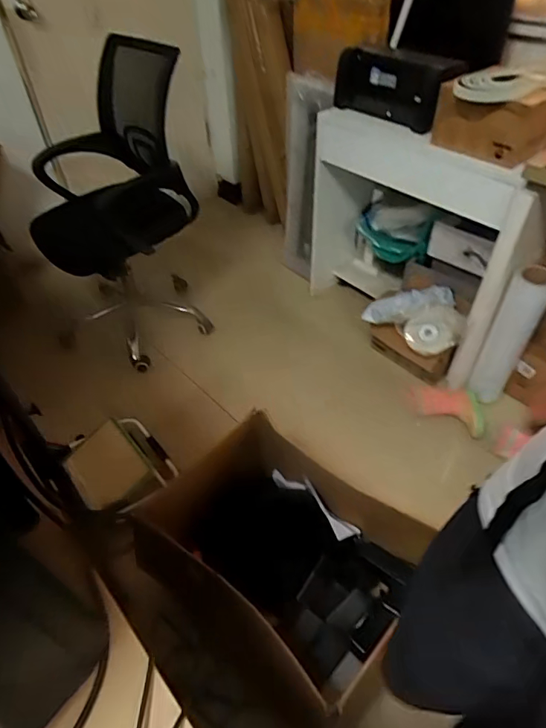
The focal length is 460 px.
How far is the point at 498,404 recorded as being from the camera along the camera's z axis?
5.347ft

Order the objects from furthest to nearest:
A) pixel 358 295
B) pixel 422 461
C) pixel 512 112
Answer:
pixel 358 295
pixel 422 461
pixel 512 112

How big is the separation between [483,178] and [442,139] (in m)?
0.168

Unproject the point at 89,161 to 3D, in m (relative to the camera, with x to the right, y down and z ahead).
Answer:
(-0.800, -0.885, 2.028)

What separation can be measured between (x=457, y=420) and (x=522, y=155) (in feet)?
2.771

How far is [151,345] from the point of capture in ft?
6.208

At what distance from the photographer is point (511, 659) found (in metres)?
0.455

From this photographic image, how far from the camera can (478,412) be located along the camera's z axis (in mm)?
1620

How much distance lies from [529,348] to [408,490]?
618mm

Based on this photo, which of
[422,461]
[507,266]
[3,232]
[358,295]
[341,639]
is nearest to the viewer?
[341,639]

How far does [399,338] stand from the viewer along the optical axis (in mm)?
1772

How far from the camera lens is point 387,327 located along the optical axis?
178.4 cm

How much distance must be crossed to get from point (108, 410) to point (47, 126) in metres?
1.242

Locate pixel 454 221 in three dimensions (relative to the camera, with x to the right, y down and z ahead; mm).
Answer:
(622, -490, 1597)

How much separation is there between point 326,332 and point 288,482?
3.568ft

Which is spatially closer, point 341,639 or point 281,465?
point 341,639

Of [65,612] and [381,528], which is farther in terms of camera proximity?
[381,528]

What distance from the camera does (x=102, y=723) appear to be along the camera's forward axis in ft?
1.403

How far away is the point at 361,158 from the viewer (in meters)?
1.569

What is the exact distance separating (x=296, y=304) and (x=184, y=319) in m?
0.514

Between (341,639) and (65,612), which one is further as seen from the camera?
(341,639)

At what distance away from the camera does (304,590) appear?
1.125 meters

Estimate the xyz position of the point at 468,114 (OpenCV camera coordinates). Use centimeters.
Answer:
(52.3, -66.9, 124.5)
